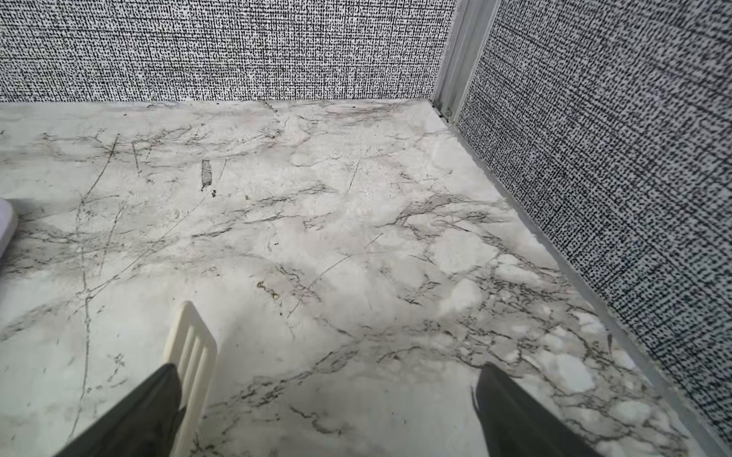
<question>Order point (x=404, y=282) and point (x=551, y=190) by distance to the camera: which is closest?</question>
<answer>Point (x=404, y=282)</answer>
<question>Point (x=617, y=134): less than 70cm from camera?</question>
<answer>Yes</answer>
<question>Tell me the distance from the viewpoint to point (x=58, y=111).</question>
<answer>30.1cm</answer>
<question>From the camera's point of view, how much farther is point (x=27, y=194) than point (x=270, y=389)?</question>
<answer>5.4cm</answer>
